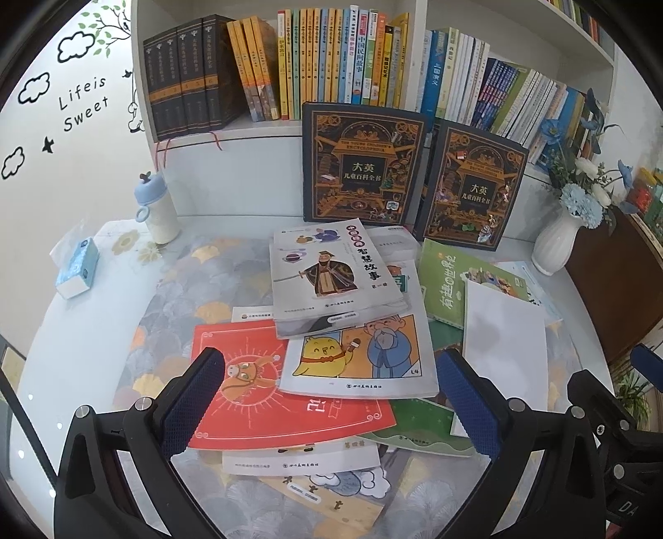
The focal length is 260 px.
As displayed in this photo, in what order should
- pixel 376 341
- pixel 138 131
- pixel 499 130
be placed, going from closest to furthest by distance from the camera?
pixel 376 341, pixel 499 130, pixel 138 131

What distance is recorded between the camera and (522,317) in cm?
31.1

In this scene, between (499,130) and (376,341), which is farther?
(499,130)

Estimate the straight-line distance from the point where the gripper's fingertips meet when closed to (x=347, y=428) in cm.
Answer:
15.3

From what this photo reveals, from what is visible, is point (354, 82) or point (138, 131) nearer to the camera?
point (354, 82)

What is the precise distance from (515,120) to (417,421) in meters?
0.575

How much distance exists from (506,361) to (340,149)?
1.340 ft

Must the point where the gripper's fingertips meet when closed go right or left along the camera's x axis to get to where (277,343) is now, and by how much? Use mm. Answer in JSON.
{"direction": "left", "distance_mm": 65}

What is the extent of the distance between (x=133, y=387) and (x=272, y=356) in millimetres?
213

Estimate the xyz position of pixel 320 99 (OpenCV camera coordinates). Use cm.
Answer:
(-1.6, -31.9, 37.7)

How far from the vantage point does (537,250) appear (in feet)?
1.428

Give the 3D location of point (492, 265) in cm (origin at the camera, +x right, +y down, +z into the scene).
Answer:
(31.1, -2.3, 41.6)

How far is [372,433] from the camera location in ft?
0.762

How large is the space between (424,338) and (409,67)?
1.327 ft

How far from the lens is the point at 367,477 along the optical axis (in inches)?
8.16

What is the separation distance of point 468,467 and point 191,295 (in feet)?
1.510

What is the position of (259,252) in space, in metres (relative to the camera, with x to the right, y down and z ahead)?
(-0.123, -0.043, 0.436)

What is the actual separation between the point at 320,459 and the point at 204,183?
1.693ft

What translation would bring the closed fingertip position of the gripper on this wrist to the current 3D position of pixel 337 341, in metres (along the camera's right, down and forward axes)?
(0.010, 0.041, 0.163)

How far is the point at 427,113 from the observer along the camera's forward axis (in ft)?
1.240

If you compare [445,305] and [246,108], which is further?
[246,108]

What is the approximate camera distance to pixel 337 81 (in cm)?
35.1

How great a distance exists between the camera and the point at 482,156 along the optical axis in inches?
13.84

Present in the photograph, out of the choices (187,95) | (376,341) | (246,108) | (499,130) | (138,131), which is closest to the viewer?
(376,341)

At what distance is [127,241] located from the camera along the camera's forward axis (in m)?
0.459

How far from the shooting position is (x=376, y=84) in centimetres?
35.2

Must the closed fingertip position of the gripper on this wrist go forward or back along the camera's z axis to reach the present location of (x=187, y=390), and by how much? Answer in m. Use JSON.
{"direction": "back", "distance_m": 0.056}
